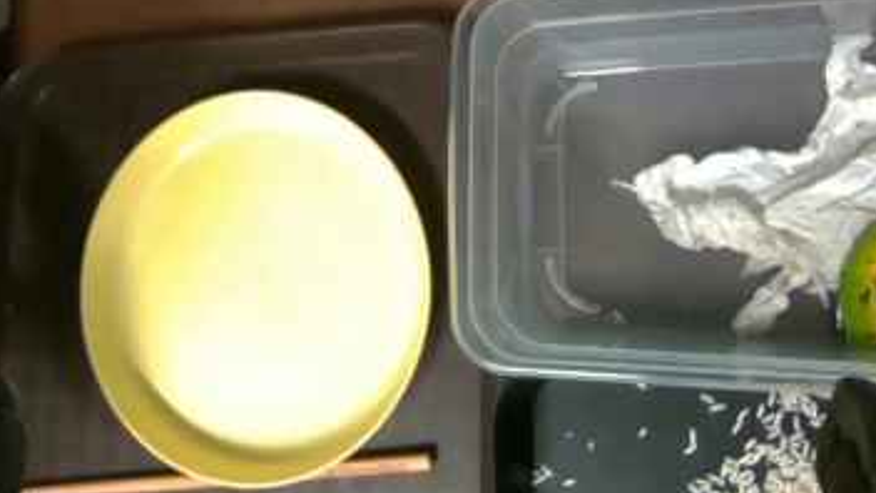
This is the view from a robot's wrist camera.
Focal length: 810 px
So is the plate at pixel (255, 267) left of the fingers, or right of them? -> Left.
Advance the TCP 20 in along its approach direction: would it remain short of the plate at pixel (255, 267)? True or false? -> False.
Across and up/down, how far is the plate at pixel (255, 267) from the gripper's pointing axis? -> Left 3.1 in, down 5.9 in.
